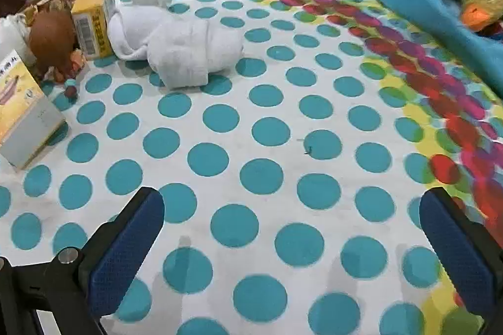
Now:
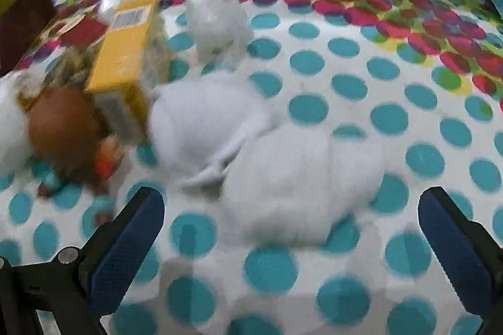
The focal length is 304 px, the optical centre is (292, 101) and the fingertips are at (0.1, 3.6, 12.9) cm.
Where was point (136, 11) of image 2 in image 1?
out of view
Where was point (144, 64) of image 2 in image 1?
[105, 2]
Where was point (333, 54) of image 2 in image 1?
[224, 8]
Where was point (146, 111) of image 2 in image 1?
[105, 25]
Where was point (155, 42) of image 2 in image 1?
out of view
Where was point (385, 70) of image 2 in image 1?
[258, 14]
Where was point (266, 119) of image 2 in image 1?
[173, 22]
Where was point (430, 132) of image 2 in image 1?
[286, 40]
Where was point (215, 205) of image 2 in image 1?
[143, 77]
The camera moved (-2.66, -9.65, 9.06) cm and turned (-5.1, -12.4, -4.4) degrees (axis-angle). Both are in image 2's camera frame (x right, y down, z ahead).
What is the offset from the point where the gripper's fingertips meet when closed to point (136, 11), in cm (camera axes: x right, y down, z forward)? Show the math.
Same point in image 1: out of view, so can't triangulate
Depth by eye ≈ 16.9 cm
Right of the camera ≈ -9.9 cm
Down from the camera ≈ -5.7 cm
From the fingertips = (right, down, depth) - fingertips = (-9.9, -5.7, 16.9) - (0.1, 3.6, 12.9) = (-10.0, -9.3, 4.0) cm
Between the fingers? no
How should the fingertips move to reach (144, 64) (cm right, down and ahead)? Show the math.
Same point in image 1: (105, 2)
Lens distortion: too large to triangulate
Depth by eye ≈ 14.5 cm
Right of the camera ≈ -7.8 cm
Down from the camera ≈ -1.9 cm
From the fingertips = (right, down, depth) - fingertips = (-7.8, -1.9, 14.5) - (0.1, 3.6, 12.9) = (-7.9, -5.5, 1.6) cm
Between the fingers? no
